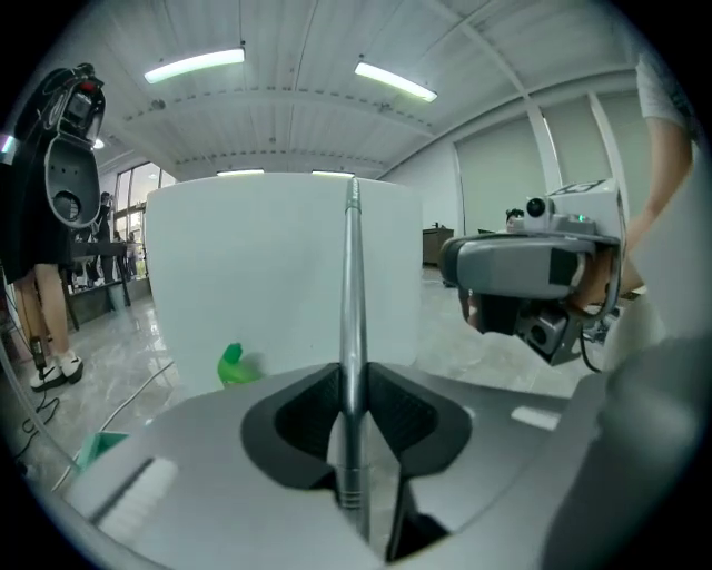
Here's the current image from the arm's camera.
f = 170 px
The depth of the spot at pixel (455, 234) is 2.892 meters.
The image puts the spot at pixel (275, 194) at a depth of 0.306 meters.
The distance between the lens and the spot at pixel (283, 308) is 0.357 meters.
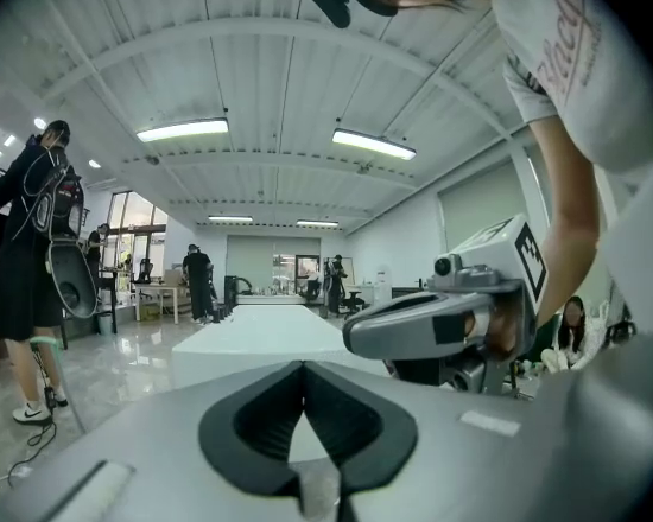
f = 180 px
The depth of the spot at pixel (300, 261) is 5.090 meters.
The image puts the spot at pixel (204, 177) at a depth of 2.855 meters.
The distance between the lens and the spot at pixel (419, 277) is 3.515 meters.
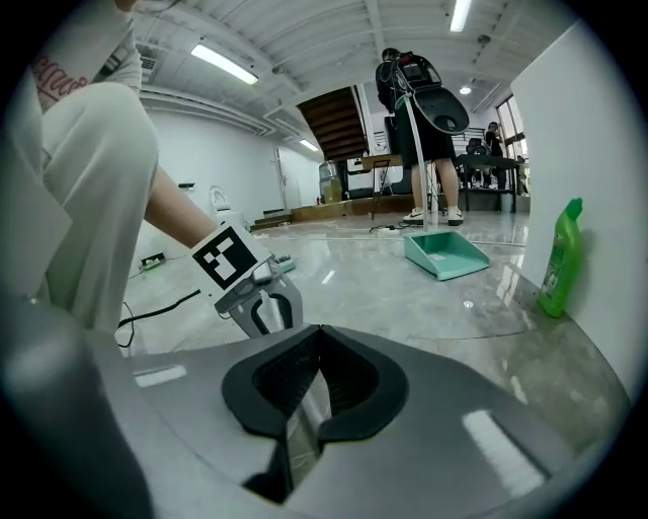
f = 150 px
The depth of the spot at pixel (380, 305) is 0.341 meters.
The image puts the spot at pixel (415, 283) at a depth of 0.394 meters.
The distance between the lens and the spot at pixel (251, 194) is 3.301 meters.
